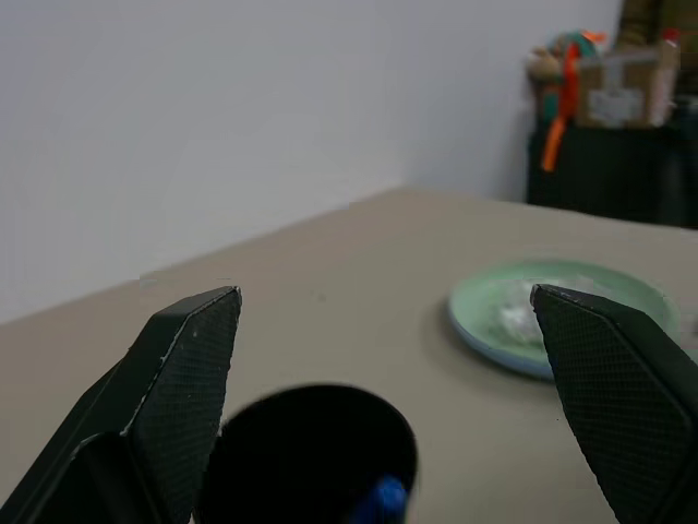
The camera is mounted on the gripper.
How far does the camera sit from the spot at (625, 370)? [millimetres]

about 69 mm

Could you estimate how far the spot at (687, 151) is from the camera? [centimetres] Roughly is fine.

about 89 cm

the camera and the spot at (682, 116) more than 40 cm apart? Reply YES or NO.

YES

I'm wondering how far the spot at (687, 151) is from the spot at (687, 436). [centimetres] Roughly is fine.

about 109 cm

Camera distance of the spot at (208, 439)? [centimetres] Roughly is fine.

about 8 cm

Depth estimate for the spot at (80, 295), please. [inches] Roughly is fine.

about 21 in

